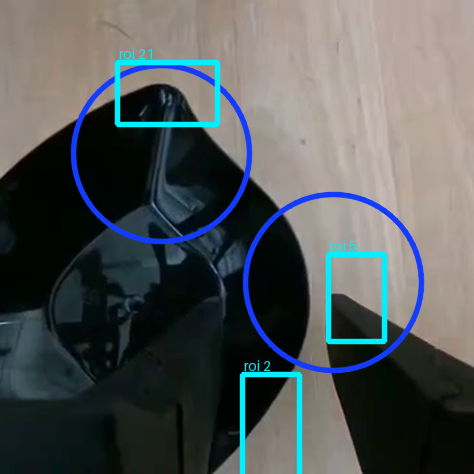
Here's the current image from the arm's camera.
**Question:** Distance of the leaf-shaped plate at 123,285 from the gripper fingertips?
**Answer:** about 39 millimeters

